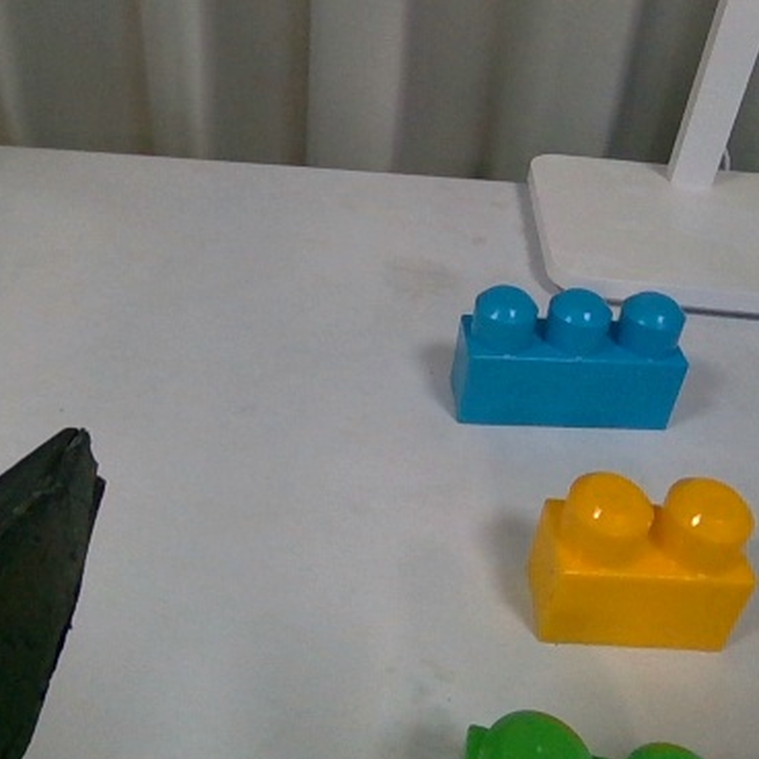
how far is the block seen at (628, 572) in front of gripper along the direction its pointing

10.0 cm

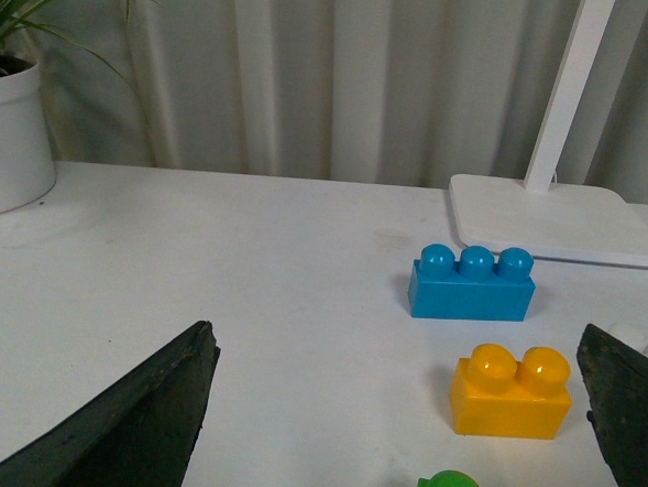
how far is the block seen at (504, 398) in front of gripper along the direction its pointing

10.1 cm

